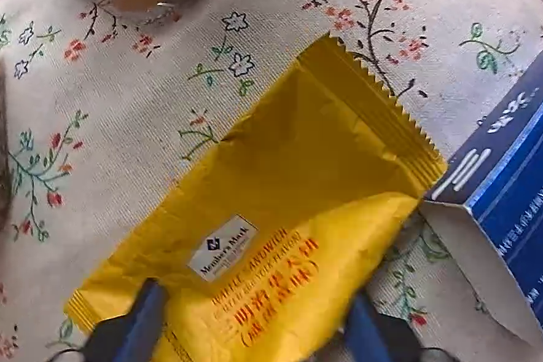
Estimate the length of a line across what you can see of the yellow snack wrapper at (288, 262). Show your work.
True span ≈ 6.1 cm
Edges: (190, 168), (344, 317)
Apparent span = √((344 - 190)² + (317 - 168)²) = 214 px
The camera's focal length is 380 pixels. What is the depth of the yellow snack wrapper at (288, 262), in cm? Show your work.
Depth = focal length · true span / apparent span = 380 · 6.1 / 214 = 10.8 cm
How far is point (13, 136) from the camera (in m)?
0.140
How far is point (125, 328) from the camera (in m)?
0.088
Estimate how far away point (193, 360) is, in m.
0.109
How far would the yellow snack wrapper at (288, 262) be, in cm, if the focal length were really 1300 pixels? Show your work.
Depth = focal length · true span / apparent span = 1300 · 6.1 / 214 = 37.1 cm
